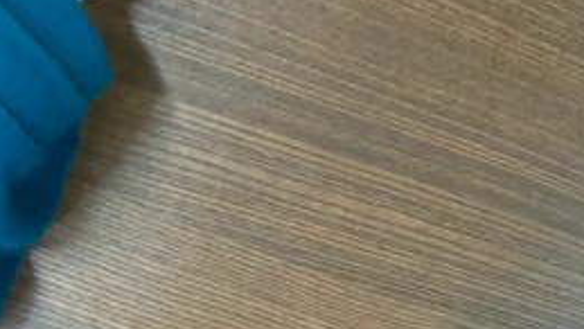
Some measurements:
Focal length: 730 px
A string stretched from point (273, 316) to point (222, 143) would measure 6.3 cm.
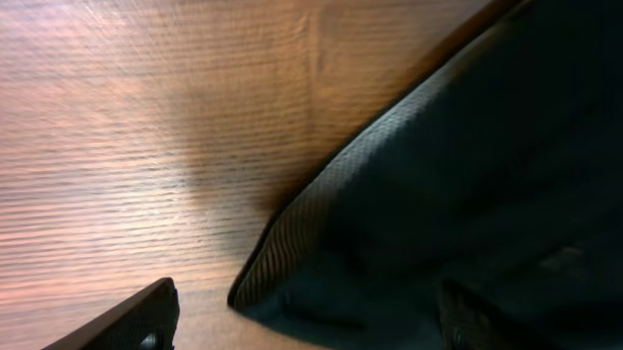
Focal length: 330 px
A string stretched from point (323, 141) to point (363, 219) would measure 3.4 cm.
